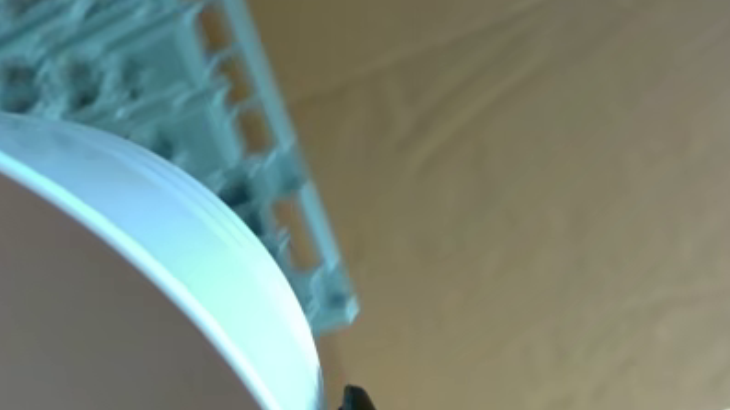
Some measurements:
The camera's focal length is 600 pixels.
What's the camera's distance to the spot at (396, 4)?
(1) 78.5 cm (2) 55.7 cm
(2) 55.7 cm
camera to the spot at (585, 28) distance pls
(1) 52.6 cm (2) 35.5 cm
(1) 52.6 cm
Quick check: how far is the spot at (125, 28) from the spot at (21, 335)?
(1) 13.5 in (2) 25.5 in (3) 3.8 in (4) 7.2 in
(1) 13.5 in
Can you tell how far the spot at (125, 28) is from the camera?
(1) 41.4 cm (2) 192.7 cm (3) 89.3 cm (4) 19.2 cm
(1) 41.4 cm
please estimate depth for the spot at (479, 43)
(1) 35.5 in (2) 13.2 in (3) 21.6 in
(3) 21.6 in
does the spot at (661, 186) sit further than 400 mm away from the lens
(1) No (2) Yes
(2) Yes
